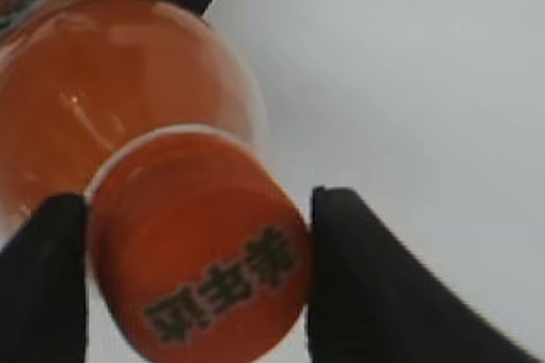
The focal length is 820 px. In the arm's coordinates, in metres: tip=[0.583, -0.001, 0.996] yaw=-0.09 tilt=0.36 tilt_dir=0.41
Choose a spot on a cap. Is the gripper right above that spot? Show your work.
Cap: pixel (199, 256)
Spot straight below the gripper: (204, 257)
Error right in the image ≈ -0.006 m
Error up in the image ≈ 0.007 m
Image right, in the arm's axes = (cos(yaw), sin(yaw)) = (cos(-0.09), sin(-0.09)) = (0.996, -0.090)
Image up, in the arm's axes = (-sin(yaw), cos(yaw)) = (0.090, 0.996)
Move = error right · image right + error up · image up = -0.006 · (0.996, -0.090) + 0.007 · (0.090, 0.996) = (-0.005, 0.008) m
Target = tip + move = (0.583, -0.001) + (-0.005, 0.008) = (0.578, 0.007) m
Length of the move = √((-0.005)² + 0.008²) = 0.009 m
Lined up (within 0.02 m)? 0.009 < 0.02, so yes
